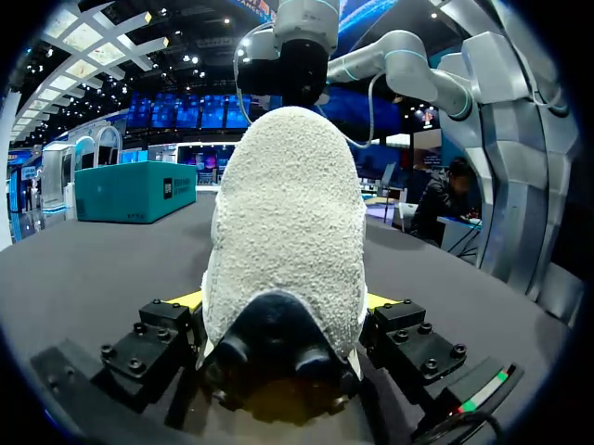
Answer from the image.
Roughly how far is the surface at <344, 214> from the surface at <315, 264> in the actual scene, in m? Return JSON.
Answer: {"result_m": 0.020}
The surface at <213, 98> and the surface at <342, 317>: which is further from the camera? Return JSON.
Answer: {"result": "surface at <213, 98>"}
How far does the camera sit from the surface at <172, 257>, in m? Return JSON.
Answer: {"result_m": 0.224}
From the surface at <342, 317>, how far is the surface at <213, 98>, in m? Return JSON.
Answer: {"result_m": 6.009}
Is the gap between the camera and the surface at <165, 154> smaller than 3m? Return JSON.
Answer: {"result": false}
